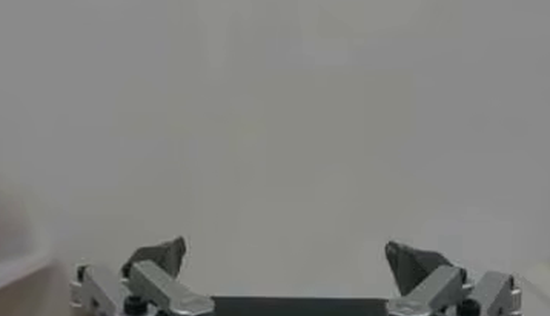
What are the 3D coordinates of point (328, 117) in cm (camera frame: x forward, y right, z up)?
(70.3, 7.3, 5.7)

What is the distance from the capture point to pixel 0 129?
0.743 m

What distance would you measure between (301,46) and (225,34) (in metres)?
0.110

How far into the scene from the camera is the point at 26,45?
73.1 cm

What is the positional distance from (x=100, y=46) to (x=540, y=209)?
654mm

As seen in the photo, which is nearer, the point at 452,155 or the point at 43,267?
the point at 452,155

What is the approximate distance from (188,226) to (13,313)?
0.300 m

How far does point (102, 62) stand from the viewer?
72.4 centimetres

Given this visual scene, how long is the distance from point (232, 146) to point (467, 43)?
1.158 feet

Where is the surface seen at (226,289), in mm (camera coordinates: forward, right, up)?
(729, -69, -185)

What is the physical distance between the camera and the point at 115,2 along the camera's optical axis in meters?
0.716

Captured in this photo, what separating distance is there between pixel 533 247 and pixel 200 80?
51.1 cm

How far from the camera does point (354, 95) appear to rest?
2.290ft

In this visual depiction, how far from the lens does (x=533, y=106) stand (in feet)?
2.228

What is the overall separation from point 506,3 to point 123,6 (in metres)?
0.535

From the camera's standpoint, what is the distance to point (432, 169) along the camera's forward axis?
695 millimetres

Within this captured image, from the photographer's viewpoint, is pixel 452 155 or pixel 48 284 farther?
pixel 48 284

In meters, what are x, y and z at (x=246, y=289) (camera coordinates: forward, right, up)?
(0.726, -0.041, -0.184)

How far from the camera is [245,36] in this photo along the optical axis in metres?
0.705

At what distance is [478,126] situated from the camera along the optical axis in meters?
0.687
